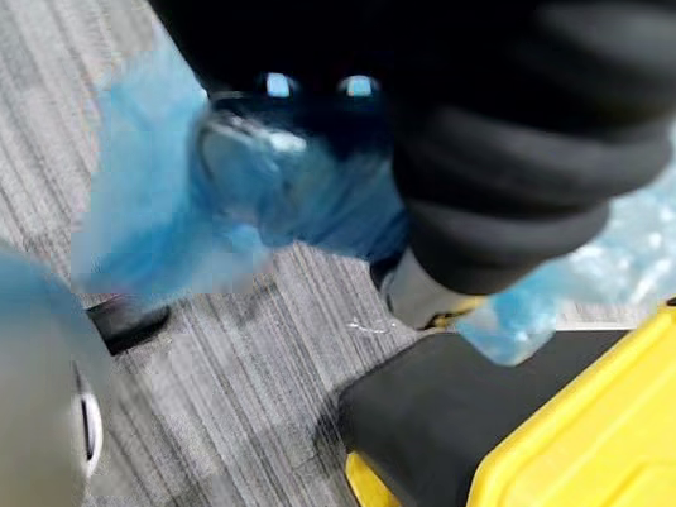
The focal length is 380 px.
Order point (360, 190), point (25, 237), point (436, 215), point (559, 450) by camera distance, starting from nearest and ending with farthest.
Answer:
point (436, 215) → point (360, 190) → point (559, 450) → point (25, 237)

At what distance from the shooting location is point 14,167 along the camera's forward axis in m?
0.540

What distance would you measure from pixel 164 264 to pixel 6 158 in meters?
0.581

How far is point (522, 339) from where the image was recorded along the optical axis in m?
0.101

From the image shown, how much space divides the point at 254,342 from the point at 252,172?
546mm

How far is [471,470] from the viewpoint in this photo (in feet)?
0.881

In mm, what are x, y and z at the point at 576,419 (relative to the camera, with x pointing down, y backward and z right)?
(121, -261, 175)

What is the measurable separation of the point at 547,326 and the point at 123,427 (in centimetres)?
60.3

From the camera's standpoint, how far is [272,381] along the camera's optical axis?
1.964ft

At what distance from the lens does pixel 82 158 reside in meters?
0.565

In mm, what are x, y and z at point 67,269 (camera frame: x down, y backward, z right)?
(24, -542, -360)

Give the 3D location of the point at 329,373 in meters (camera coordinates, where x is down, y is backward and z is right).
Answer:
(0.200, -0.625, -0.014)

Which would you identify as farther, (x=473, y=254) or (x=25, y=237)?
(x=25, y=237)

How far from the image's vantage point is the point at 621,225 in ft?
0.329

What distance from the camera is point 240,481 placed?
56.9cm

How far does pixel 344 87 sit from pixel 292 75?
1.1 cm

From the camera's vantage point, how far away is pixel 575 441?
0.797ft

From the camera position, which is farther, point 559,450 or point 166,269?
point 559,450

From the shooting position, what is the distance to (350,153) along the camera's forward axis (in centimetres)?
8.3

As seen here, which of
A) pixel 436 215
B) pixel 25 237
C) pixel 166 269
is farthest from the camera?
pixel 25 237

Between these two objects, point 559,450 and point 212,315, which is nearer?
point 559,450

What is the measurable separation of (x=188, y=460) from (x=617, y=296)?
0.621 metres

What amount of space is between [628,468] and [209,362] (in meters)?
0.517
